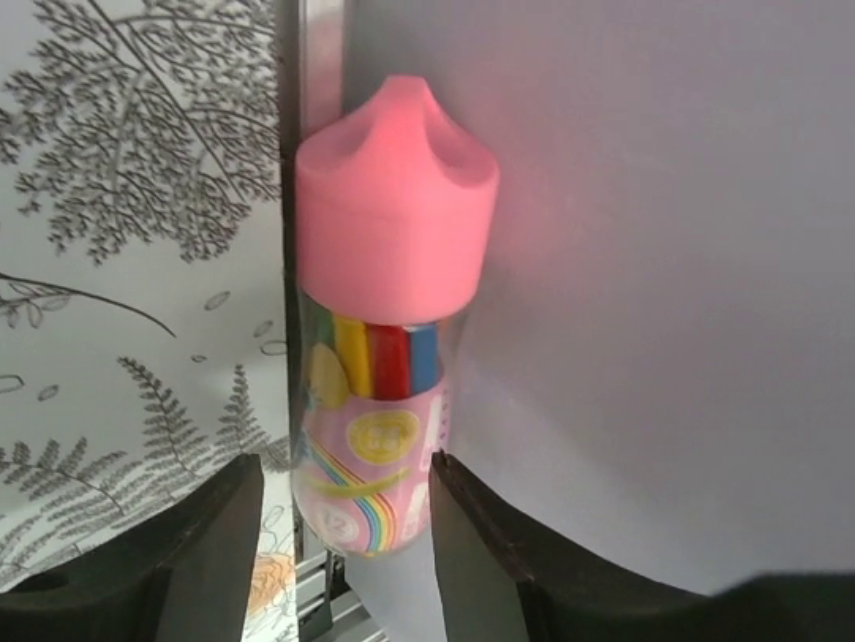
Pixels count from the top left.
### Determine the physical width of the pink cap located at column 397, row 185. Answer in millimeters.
Something like 39 millimeters.

